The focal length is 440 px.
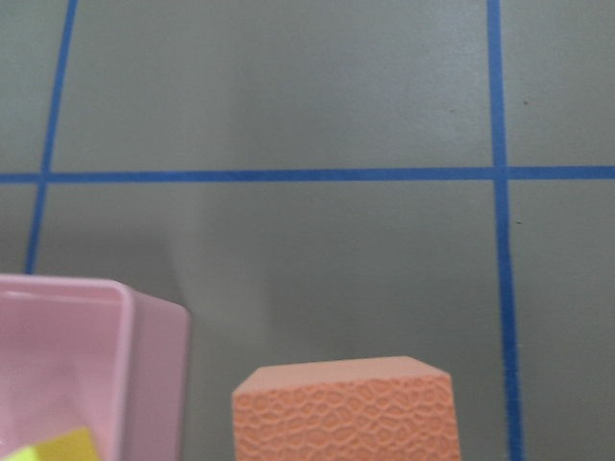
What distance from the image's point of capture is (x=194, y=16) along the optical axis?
43.4cm

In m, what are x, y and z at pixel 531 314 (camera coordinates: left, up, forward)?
(-0.170, -0.065, 0.336)

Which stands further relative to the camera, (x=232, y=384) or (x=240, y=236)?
(x=240, y=236)

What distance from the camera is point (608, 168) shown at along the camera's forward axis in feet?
1.130

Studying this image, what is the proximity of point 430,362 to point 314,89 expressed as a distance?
0.251 m

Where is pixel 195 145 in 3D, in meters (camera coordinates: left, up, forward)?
(0.103, 0.077, 0.408)

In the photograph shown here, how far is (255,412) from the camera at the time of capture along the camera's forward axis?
15.4cm

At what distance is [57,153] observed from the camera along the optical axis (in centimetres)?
43.1

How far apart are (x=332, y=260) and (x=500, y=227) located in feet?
0.446

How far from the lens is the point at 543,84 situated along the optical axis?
36.5cm

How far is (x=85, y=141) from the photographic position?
16.88 inches

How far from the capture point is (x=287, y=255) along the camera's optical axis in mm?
375

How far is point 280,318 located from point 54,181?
258 mm

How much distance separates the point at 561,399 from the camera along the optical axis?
1.060ft

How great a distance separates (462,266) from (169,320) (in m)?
0.230

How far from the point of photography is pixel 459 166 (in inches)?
14.36

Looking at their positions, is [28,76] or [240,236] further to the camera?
[28,76]

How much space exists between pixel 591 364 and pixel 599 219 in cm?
10.9

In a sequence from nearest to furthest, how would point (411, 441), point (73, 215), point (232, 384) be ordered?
point (411, 441), point (232, 384), point (73, 215)

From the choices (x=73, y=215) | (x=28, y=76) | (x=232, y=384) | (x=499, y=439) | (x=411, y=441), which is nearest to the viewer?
(x=411, y=441)

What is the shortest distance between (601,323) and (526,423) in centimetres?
9.2

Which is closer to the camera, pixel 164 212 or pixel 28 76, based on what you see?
pixel 164 212

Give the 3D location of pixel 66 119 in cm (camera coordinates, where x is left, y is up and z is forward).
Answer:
(23.8, 10.8, 43.7)
